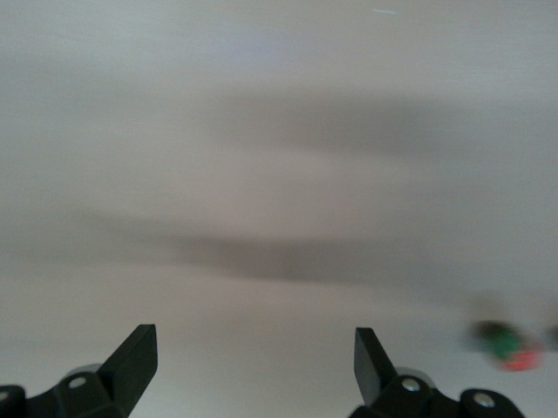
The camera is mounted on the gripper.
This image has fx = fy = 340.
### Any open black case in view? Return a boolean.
false

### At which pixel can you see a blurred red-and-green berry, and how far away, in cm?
column 510, row 348, 26 cm

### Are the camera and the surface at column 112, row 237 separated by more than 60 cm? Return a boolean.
false

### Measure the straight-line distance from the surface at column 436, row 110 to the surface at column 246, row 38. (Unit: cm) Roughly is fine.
12 cm

